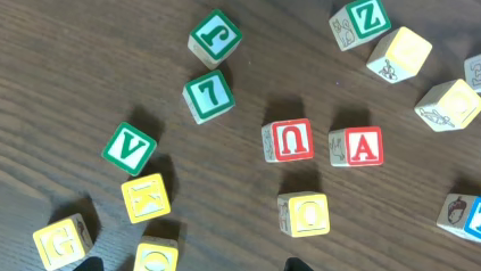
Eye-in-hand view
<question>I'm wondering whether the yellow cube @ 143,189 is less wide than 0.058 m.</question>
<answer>yes</answer>
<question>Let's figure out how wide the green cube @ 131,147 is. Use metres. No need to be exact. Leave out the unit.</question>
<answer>0.03</answer>
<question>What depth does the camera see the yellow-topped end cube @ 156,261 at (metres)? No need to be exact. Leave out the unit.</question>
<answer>0.27</answer>
